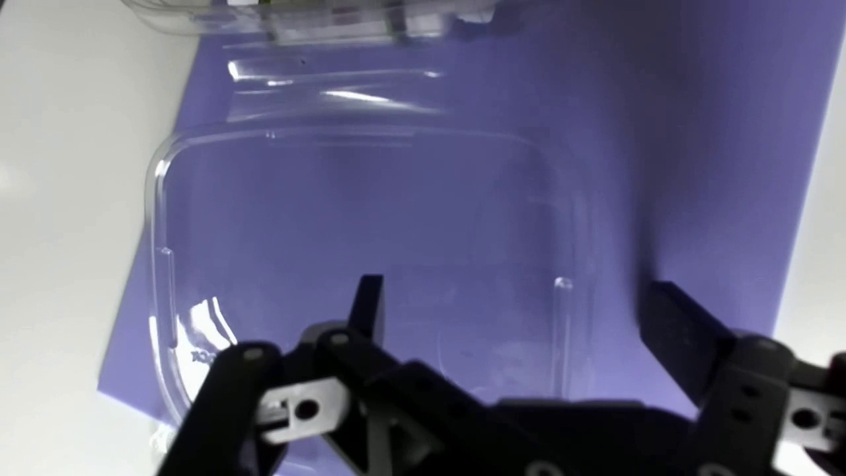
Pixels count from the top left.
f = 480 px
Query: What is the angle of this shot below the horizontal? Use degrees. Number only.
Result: 71
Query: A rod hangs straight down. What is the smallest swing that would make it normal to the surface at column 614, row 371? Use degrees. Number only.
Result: 1
